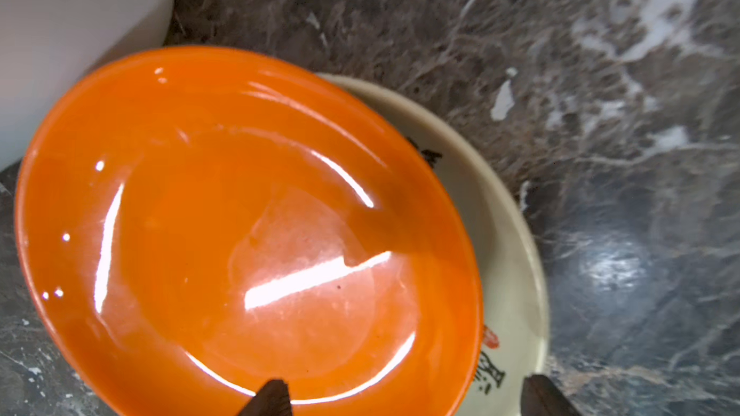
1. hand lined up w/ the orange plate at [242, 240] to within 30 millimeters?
Nope.
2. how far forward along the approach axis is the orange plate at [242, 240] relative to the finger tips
I'd say 46 millimeters.
